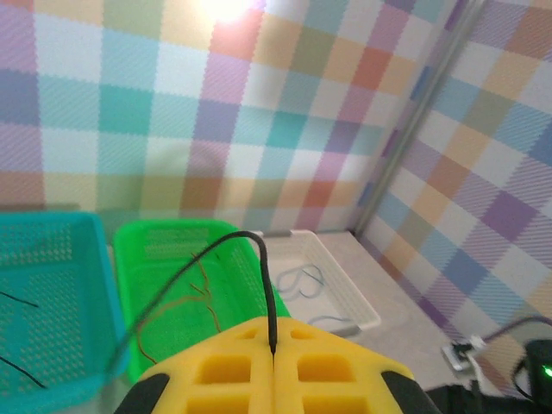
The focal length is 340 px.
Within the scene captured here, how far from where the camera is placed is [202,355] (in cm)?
7.0

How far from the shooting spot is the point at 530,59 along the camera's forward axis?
0.714 metres

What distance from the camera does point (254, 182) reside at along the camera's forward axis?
839mm

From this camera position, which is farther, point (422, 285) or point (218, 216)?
point (422, 285)

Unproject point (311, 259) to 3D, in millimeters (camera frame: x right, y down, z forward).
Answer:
(102, 128, 852)

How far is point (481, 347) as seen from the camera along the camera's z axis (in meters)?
0.464

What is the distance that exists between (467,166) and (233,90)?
600mm

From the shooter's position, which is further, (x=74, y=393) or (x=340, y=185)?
(x=340, y=185)

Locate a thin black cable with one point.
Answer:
[264,260]

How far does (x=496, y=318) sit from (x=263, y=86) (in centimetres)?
74.6

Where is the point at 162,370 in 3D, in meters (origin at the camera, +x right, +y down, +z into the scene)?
(-0.021, 0.031, 0.065)

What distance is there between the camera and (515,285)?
0.746m

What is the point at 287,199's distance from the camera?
0.923 meters

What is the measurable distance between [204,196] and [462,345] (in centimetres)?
57.8

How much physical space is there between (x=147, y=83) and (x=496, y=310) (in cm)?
89.4

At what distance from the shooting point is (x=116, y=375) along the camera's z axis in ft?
1.358

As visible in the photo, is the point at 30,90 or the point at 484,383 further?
the point at 484,383

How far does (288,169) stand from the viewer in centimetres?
86.2
